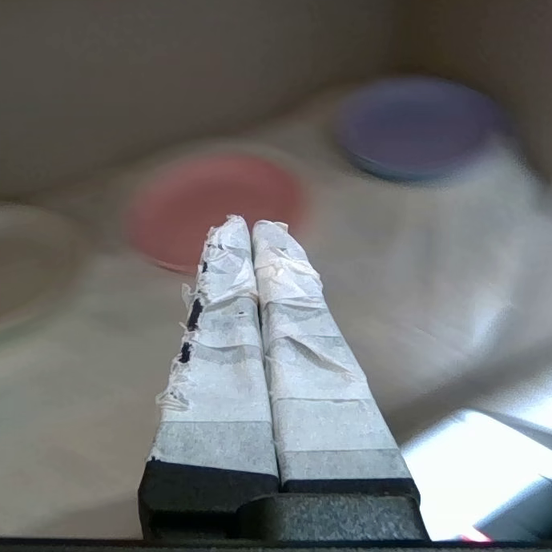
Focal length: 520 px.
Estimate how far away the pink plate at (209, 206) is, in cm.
59.9
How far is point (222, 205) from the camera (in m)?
0.603
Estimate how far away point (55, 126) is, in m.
0.656
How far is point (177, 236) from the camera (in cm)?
57.3
